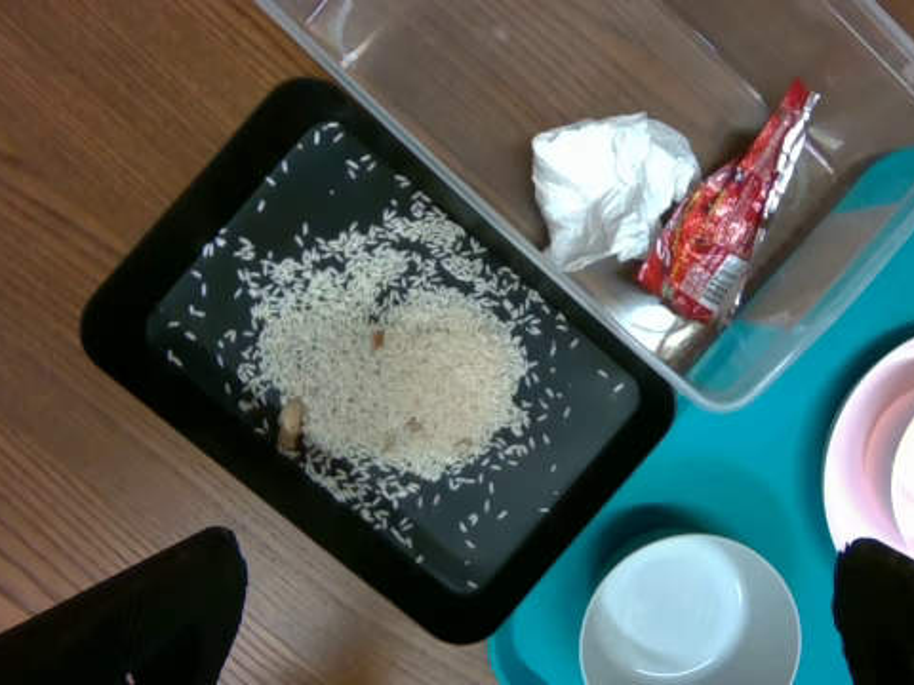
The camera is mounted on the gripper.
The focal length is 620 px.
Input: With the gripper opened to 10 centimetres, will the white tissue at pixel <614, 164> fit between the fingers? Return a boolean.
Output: true
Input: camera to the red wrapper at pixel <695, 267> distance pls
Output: Close to 32.8 centimetres.
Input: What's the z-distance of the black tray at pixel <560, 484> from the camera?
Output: 36.7 centimetres or so.
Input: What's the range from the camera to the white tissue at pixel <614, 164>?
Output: 31.0 centimetres from the camera.
